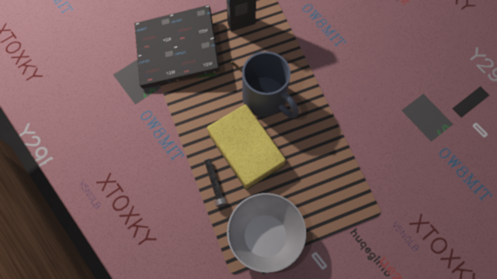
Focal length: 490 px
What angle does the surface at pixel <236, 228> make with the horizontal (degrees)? 56
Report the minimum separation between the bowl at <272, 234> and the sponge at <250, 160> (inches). 0.9
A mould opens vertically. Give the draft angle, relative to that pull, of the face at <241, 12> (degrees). 0
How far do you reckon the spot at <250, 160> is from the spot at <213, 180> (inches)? 2.6
